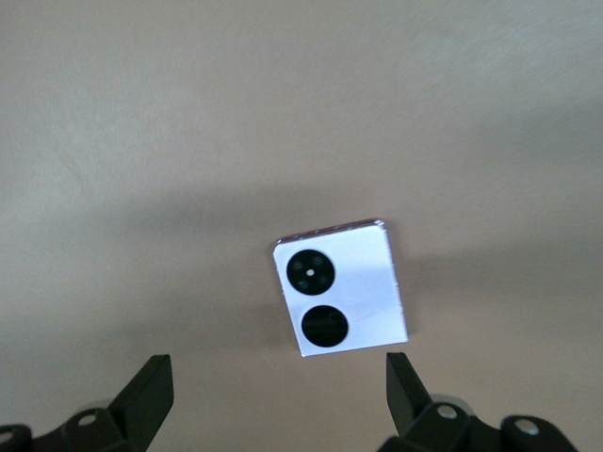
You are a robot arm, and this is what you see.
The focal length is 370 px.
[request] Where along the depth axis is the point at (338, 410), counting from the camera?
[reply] The camera is 27.3 cm from the point at (338, 410).
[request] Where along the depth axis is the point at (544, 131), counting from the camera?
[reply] The camera is 20.6 cm from the point at (544, 131).
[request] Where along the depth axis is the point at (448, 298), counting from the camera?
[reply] The camera is 24.0 cm from the point at (448, 298).
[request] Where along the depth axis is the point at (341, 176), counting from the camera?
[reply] The camera is 22.9 cm from the point at (341, 176).
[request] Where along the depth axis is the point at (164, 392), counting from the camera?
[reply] The camera is 14.1 cm from the point at (164, 392).
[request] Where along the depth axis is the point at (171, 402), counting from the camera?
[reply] The camera is 15.0 cm from the point at (171, 402).
